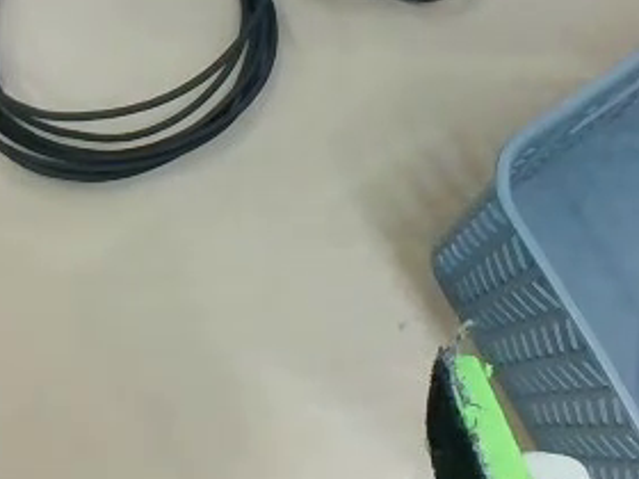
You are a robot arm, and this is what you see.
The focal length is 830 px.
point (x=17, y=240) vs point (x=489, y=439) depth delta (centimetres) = 26.3
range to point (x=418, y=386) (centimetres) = 39.7
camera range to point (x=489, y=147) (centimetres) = 42.8
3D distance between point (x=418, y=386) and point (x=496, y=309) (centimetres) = 6.4
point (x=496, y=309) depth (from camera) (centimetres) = 35.7
